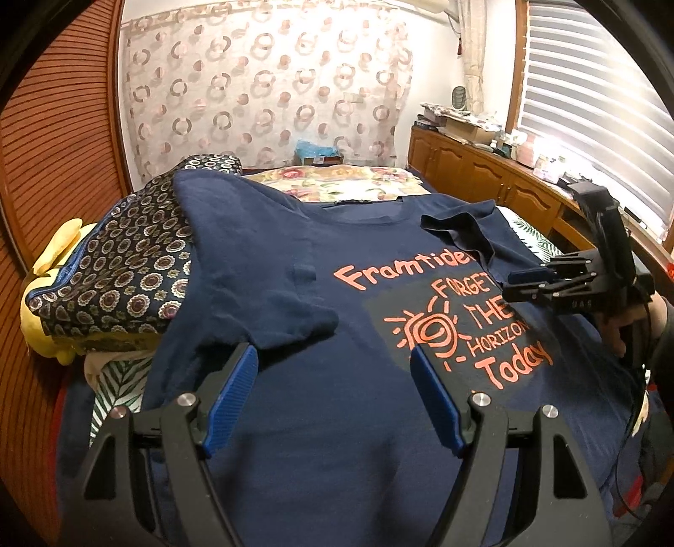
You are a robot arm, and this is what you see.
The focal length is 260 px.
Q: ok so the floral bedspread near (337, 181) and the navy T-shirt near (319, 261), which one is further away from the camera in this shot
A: The floral bedspread
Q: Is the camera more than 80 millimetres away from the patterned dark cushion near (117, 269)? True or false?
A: True
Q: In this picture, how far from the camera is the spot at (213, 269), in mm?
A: Approximately 161 millimetres
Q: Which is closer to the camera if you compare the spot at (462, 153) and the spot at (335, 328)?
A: The spot at (335, 328)
